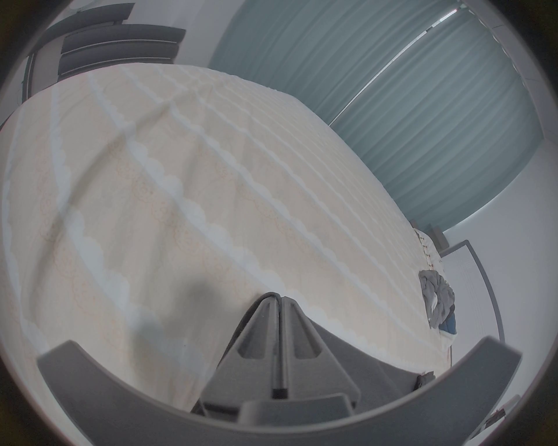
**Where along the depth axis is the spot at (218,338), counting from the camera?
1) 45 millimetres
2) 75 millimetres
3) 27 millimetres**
2

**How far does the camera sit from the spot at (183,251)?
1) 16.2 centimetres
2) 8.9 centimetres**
2

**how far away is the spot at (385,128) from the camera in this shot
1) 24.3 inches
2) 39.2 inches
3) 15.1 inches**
2

